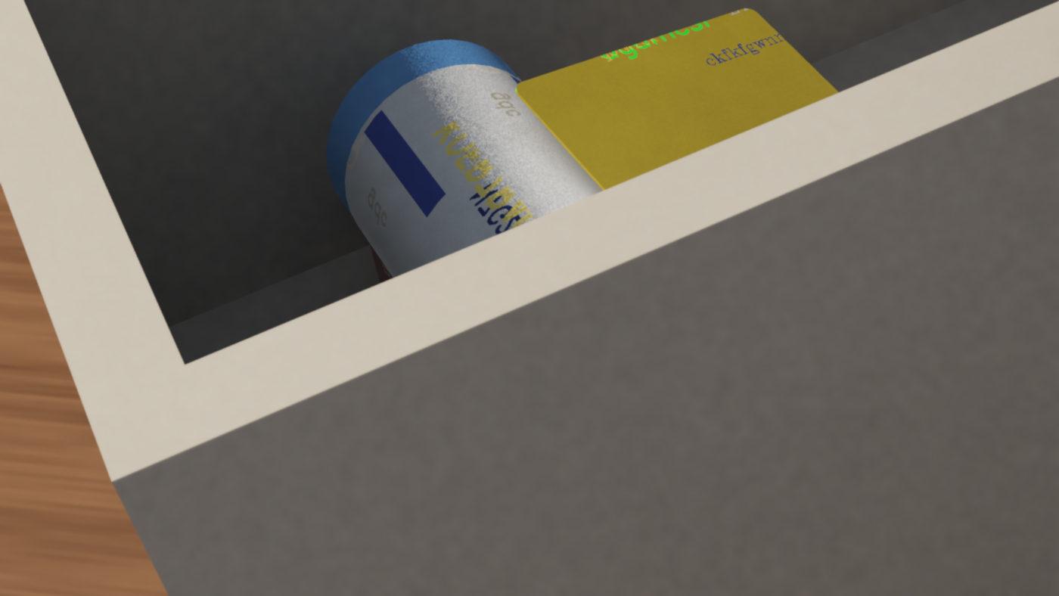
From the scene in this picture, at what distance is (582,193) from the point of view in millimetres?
401

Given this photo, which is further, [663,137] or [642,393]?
[663,137]

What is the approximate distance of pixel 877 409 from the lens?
274 millimetres

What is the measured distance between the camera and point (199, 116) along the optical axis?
0.483 meters

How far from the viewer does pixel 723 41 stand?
0.448 meters

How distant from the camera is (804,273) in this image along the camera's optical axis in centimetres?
24.2

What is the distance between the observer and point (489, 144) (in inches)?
16.42

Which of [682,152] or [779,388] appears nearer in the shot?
[779,388]

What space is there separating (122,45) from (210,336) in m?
0.107

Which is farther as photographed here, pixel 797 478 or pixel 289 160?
pixel 289 160

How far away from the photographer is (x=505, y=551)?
0.254m

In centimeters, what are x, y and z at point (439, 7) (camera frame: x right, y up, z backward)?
(-2.7, 8.7, -49.5)

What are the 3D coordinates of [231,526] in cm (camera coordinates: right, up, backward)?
(-4.0, -3.1, -22.3)

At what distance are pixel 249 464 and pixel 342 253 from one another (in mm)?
328

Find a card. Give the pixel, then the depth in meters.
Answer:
(672, 95), 0.428 meters

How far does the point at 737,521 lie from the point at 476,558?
0.164ft

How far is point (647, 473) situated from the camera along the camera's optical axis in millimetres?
257

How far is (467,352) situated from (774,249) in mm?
48
